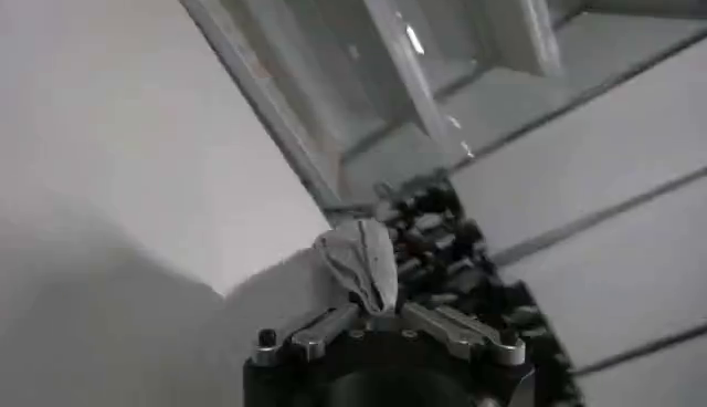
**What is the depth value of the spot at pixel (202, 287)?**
0.32 m.

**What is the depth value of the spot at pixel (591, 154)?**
1.77 m.

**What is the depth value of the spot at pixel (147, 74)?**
0.39 m.

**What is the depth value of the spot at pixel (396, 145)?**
1.25 m.

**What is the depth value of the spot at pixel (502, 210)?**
1.90 m.

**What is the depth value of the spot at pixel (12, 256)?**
0.20 m.

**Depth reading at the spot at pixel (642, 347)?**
2.47 m.

